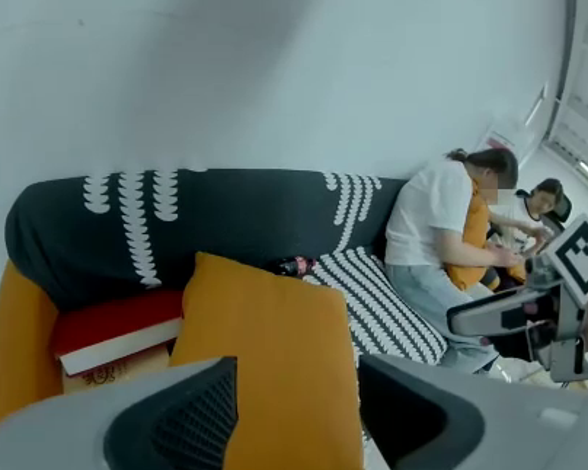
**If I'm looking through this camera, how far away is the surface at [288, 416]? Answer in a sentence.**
From the viewpoint of this photo, the surface at [288, 416] is 27.7 cm away.

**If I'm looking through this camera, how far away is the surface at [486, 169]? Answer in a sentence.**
In camera coordinates, the surface at [486, 169] has a depth of 69.9 cm.

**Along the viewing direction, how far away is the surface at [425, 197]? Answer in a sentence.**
The photo places the surface at [425, 197] at a depth of 77.9 cm.

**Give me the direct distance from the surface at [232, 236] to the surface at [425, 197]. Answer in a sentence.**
Going straight from the surface at [232, 236] to the surface at [425, 197] covers 72.6 cm.

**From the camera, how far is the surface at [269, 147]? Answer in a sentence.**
Relative to the camera, the surface at [269, 147] sits at a depth of 53.4 cm.

